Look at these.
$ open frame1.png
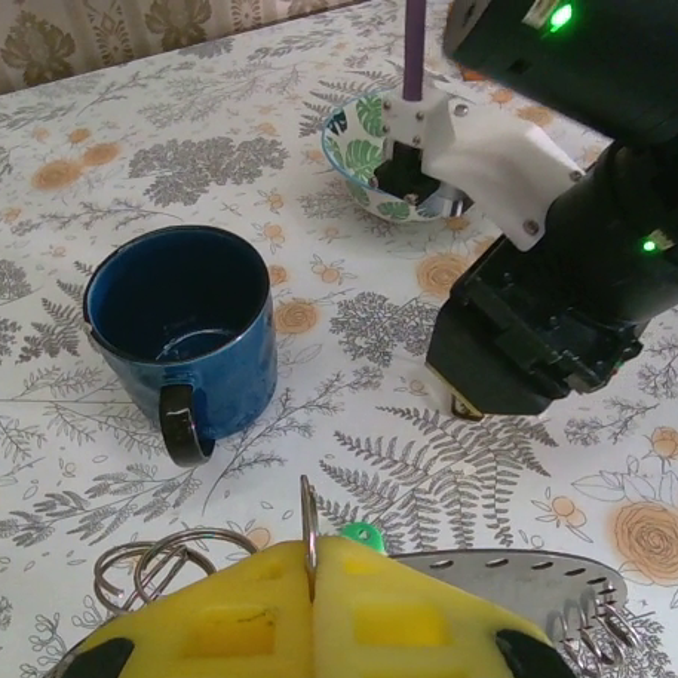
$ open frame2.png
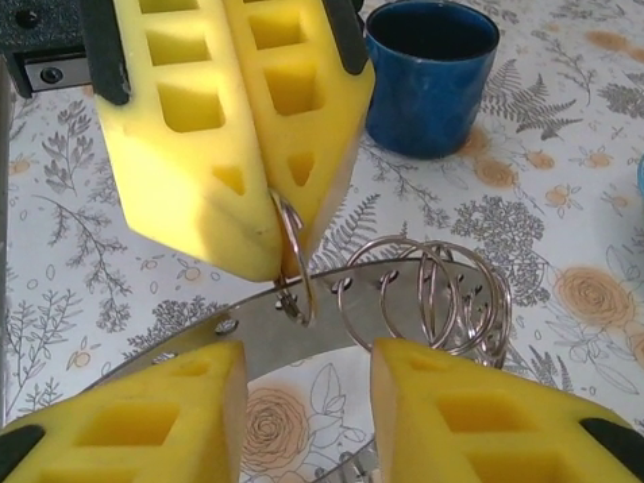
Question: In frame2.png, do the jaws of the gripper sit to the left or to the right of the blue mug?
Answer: left

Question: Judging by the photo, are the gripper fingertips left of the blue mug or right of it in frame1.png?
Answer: right

